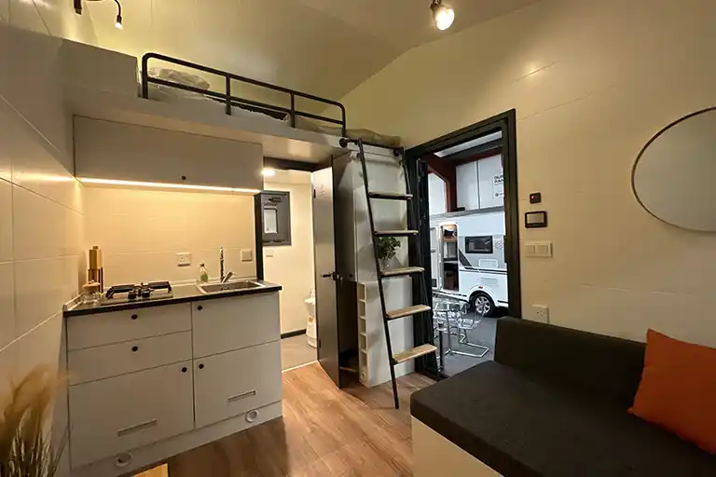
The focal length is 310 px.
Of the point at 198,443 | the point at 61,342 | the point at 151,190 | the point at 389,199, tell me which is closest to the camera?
the point at 61,342

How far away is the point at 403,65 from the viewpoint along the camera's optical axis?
301cm

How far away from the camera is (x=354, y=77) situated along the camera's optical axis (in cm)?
341

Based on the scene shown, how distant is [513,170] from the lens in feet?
7.00

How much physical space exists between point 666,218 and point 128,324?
9.51ft

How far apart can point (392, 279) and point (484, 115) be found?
5.05 ft

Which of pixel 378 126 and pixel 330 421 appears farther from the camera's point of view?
pixel 378 126

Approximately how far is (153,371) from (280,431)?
91 centimetres

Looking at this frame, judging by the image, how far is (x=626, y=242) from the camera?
164 cm

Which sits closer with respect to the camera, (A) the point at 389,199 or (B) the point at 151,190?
(B) the point at 151,190

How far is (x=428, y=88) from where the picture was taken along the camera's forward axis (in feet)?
9.01

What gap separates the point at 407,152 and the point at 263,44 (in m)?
1.56

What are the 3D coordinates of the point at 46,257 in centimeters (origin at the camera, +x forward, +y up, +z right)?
(136, -8, -137)

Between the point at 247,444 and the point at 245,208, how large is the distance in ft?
5.92

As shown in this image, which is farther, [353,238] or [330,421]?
[353,238]

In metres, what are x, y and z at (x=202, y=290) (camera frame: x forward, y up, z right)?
(2.26, -0.38, -1.13)

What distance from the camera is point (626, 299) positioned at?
165 cm

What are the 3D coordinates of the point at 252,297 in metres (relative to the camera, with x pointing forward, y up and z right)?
(2.20, -0.42, -0.75)

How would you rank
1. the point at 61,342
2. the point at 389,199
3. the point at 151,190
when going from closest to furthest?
1. the point at 61,342
2. the point at 151,190
3. the point at 389,199

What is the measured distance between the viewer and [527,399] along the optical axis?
1542 millimetres

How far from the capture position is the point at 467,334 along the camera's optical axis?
4133 mm

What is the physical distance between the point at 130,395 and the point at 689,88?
3290 millimetres

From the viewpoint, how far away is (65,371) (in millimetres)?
1622
